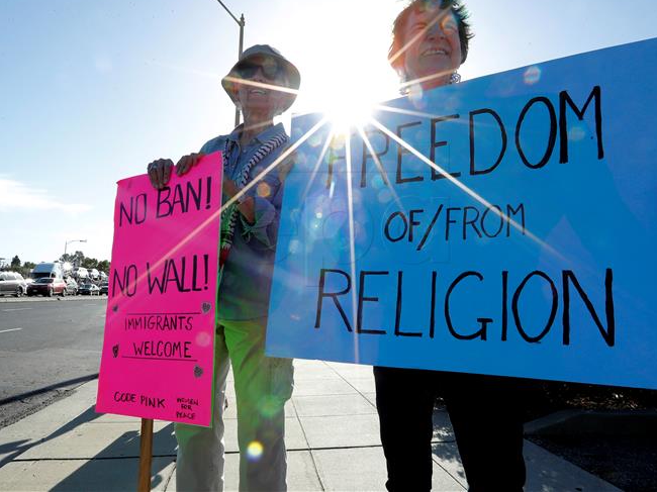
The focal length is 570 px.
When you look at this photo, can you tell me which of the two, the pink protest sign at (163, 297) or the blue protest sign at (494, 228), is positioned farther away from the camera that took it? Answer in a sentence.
It's the pink protest sign.
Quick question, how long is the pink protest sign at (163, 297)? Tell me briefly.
About 70 cm.
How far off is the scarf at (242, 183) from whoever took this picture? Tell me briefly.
About 176 cm from the camera.
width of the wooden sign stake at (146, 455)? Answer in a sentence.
My estimate is 4 cm.
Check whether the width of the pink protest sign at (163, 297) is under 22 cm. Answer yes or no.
no
